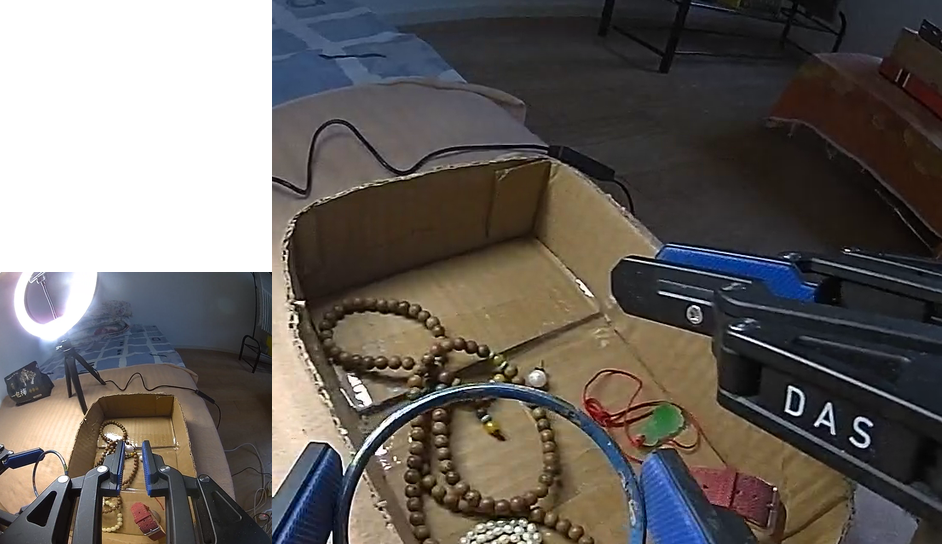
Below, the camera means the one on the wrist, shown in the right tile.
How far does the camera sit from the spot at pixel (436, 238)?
29.2 cm
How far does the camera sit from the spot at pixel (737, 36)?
236.3 cm
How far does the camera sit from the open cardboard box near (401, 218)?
26.7 cm
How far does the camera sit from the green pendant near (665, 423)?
26.5 cm
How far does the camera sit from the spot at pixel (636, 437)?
25.7 cm
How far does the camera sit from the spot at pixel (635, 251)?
28.5 cm
